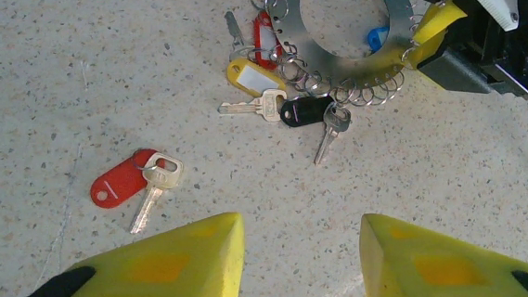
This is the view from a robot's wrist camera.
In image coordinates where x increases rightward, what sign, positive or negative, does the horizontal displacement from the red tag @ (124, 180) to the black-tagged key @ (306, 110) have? Positive.
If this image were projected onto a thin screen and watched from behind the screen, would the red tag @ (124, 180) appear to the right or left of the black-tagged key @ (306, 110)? Right.
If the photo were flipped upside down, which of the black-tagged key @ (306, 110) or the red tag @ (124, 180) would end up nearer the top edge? The red tag.
